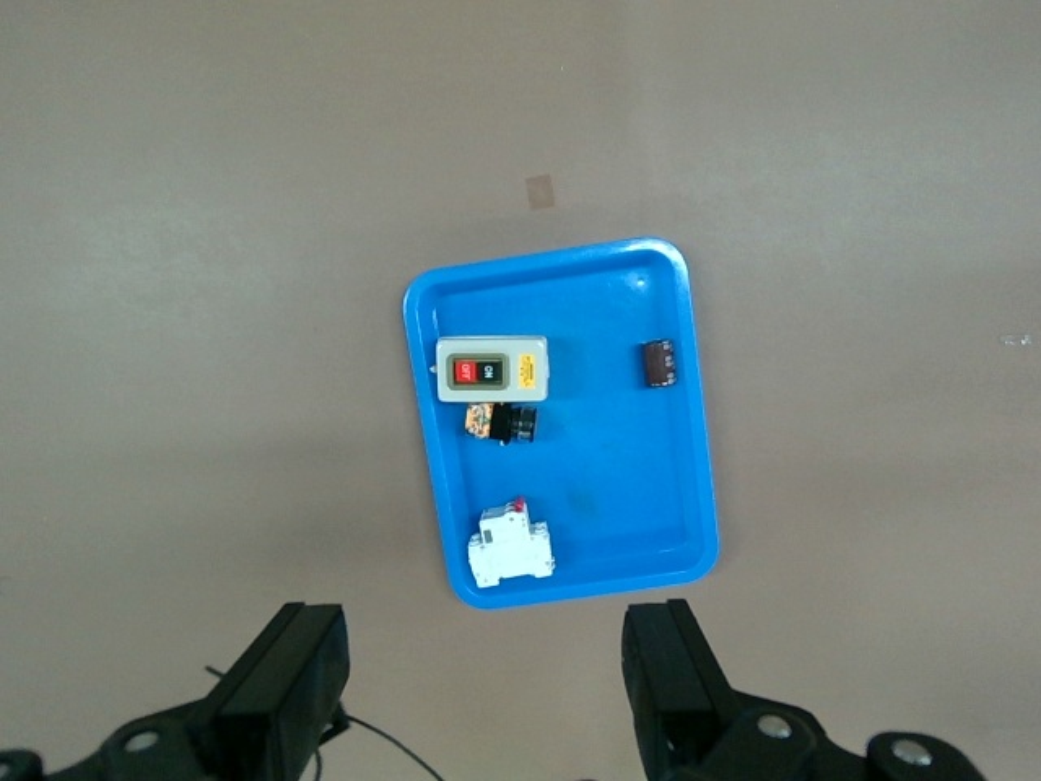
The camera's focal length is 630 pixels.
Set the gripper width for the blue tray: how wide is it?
0.261 m.
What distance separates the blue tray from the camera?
0.628 m.
